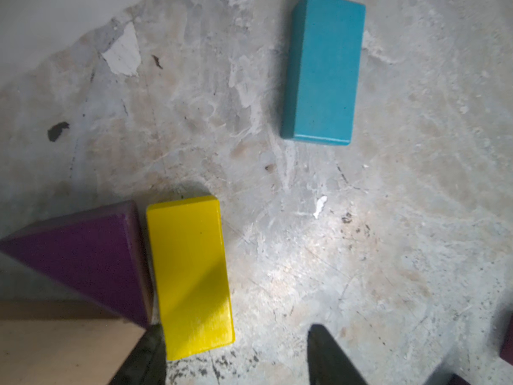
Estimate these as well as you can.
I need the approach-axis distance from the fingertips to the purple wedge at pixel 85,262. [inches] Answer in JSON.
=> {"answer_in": 0.4}
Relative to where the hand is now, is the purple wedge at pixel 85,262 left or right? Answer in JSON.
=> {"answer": "left"}
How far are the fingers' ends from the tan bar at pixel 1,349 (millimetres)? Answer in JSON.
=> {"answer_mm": 88}
